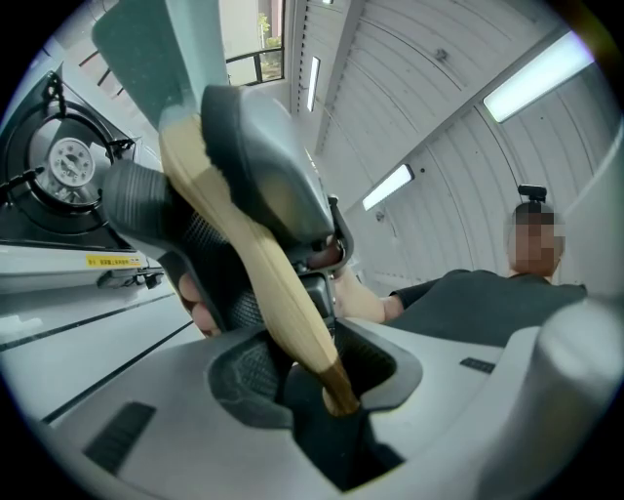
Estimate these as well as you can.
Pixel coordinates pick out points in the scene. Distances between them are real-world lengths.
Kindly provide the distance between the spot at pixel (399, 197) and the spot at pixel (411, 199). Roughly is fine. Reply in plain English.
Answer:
I get 0.2 meters.
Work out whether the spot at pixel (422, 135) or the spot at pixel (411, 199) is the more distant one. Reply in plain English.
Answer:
The spot at pixel (411, 199) is the more distant one.
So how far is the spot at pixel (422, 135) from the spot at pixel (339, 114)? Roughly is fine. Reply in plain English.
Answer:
Close to 1.9 meters.
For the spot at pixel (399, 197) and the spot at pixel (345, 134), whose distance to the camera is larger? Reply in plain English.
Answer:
It would be the spot at pixel (345, 134).
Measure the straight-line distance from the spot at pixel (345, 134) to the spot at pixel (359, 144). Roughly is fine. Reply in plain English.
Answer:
approx 0.4 meters
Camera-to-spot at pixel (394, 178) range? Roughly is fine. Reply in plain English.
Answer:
The spot at pixel (394, 178) sits about 1.5 meters away.
